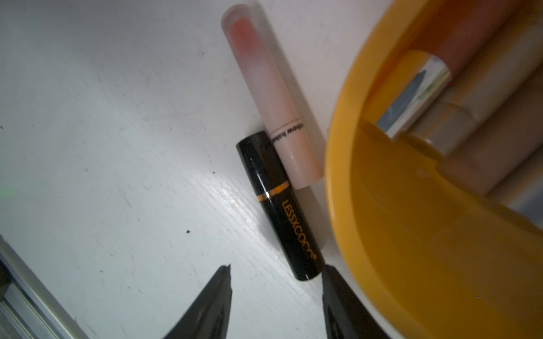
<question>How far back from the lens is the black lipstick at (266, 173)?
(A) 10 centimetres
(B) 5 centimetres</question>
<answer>(A)</answer>
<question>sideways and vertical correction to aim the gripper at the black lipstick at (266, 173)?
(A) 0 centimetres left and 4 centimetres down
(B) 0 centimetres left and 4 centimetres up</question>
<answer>(B)</answer>
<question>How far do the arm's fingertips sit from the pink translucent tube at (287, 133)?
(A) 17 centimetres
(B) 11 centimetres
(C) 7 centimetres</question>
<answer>(C)</answer>
